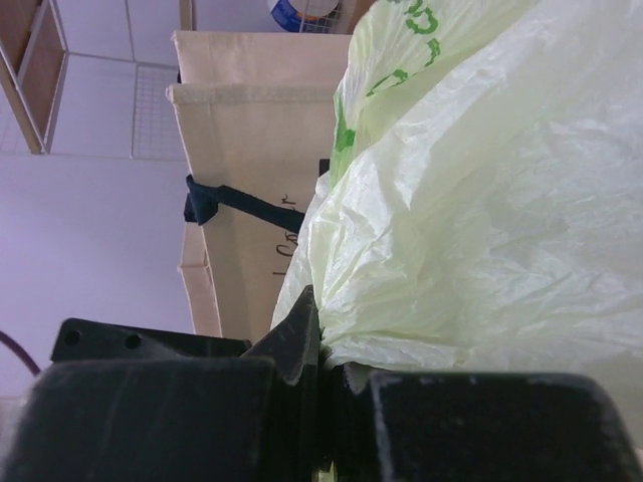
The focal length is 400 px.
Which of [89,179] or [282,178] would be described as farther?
[89,179]

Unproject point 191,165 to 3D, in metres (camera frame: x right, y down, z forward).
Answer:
(-0.094, -0.056, 0.269)

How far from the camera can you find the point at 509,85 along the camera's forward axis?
0.113 metres

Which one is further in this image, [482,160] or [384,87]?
[384,87]

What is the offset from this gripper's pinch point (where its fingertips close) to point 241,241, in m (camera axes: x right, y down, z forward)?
(-0.067, -0.022, 0.158)

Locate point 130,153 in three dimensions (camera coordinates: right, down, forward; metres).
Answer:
(-0.255, -0.120, 0.502)

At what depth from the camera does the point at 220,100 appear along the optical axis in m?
0.268

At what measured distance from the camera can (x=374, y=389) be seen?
0.112 ft

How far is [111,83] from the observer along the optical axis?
55.2cm

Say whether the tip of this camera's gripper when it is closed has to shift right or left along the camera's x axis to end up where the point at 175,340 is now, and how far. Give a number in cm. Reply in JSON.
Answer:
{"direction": "left", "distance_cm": 8.7}

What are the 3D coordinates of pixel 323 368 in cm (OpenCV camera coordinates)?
(-0.1, 2.7, 8.9)

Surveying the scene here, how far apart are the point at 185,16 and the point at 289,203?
0.641 ft

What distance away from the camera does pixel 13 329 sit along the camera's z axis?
2.031 feet

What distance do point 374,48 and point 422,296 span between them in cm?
8.9

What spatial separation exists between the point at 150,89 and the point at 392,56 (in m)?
0.543

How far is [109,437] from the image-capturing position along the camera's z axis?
0.030 m

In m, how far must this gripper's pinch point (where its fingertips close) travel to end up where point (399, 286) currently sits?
0.051

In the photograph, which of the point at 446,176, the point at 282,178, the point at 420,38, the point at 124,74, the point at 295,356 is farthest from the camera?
the point at 124,74

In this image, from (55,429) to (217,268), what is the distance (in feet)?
0.896

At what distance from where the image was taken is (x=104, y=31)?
55.1cm

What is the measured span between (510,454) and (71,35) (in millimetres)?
706

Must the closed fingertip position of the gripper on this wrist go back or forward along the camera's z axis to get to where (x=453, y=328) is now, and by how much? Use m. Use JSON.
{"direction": "back", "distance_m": 0.047}

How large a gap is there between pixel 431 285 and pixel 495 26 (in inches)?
3.84

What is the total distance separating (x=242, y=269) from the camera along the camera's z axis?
315 mm

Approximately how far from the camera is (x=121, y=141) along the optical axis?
0.513m

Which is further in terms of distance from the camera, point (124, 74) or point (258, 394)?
point (124, 74)

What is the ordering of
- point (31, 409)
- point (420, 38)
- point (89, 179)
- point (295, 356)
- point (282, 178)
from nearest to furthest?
1. point (31, 409)
2. point (295, 356)
3. point (420, 38)
4. point (282, 178)
5. point (89, 179)
